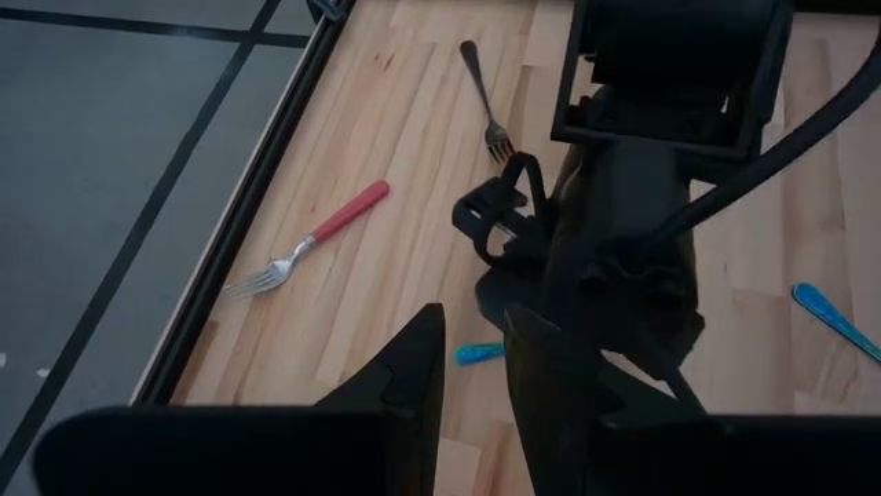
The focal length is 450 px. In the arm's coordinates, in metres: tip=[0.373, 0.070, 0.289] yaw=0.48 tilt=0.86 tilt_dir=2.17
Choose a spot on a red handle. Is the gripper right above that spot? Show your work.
Red handle: pixel (375, 193)
Where the gripper would land: (507, 448)
Gap right in the image ≈ -0.123 m
Gap up in the image ≈ 0.248 m
Image right, in the arm's axes = (cos(yaw), sin(yaw)) = (cos(0.48), sin(0.48)) = (0.887, 0.462)
Image up, in the arm's axes = (-sin(yaw), cos(yaw)) = (-0.462, 0.887)
Move = gap right × image right + gap up × image up = -0.123 × (0.887, 0.462) + 0.248 × (-0.462, 0.887) = (-0.224, 0.163) m
Goal = tip + move = (0.373, 0.070) + (-0.224, 0.163) = (0.149, 0.233) m
Distance to move = √((-0.224)² + 0.163²) = 0.277 m
Lined up (within 0.02 m)? 0.277 ≥ 0.02, so no
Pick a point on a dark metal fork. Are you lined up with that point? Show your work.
Dark metal fork: pixel (497, 138)
Where the gripper would land: (507, 448)
Gap right in the image ≈ 0.010 m, ignoring height (the point only appears left of the landing spot because of the viewpoint)
Gap up in the image ≈ 0.307 m
Image right, in the arm's axes = (cos(yaw), sin(yaw)) = (cos(0.48), sin(0.48)) = (0.887, 0.462)
Image up, in the arm's axes = (-sin(yaw), cos(yaw)) = (-0.462, 0.887)
Move = gap right × image right + gap up × image up = 0.010 × (0.887, 0.462) + 0.307 × (-0.462, 0.887) = (-0.133, 0.277) m
Goal = tip + move = (0.373, 0.070) + (-0.133, 0.277) = (0.240, 0.347) m
Distance to move = √((-0.133)² + 0.277²) = 0.307 m
Lined up (within 0.02 m)? 0.307 ≥ 0.02, so no
